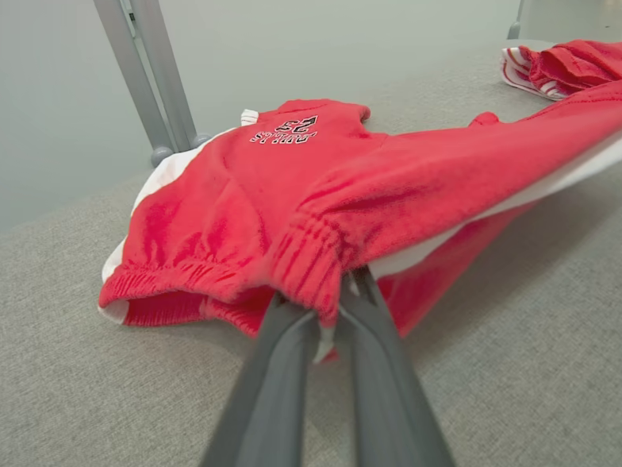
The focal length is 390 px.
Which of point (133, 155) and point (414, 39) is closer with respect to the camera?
point (133, 155)

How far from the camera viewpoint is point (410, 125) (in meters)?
0.37

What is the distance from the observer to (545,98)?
0.39 meters

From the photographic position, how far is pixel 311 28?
69.2 cm

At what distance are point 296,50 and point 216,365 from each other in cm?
64.1

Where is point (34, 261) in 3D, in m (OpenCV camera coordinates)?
(-0.197, 0.020, 0.273)

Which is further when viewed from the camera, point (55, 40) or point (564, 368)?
point (55, 40)

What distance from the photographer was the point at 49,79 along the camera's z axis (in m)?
0.51

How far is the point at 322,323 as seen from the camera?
78 millimetres

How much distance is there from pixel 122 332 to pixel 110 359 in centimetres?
1.7

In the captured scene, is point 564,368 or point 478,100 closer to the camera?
point 564,368

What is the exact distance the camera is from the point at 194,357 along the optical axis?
0.20 m

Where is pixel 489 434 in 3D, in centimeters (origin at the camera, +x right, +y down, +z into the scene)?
(7.9, 8.9, 16.9)

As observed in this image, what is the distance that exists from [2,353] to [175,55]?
1.657 feet

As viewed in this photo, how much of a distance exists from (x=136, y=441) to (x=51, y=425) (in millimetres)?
45

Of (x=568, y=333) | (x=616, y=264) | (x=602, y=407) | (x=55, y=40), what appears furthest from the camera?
(x=55, y=40)

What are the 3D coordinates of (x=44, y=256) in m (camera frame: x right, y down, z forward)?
(-0.193, 0.016, 0.277)

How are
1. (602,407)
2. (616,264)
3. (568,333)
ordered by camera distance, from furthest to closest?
1. (616,264)
2. (568,333)
3. (602,407)

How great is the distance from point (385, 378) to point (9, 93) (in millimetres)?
629

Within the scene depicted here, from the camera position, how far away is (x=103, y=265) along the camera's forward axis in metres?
0.26

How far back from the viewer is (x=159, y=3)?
0.54 m

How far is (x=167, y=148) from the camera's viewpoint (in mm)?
657

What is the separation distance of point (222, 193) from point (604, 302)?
235 millimetres
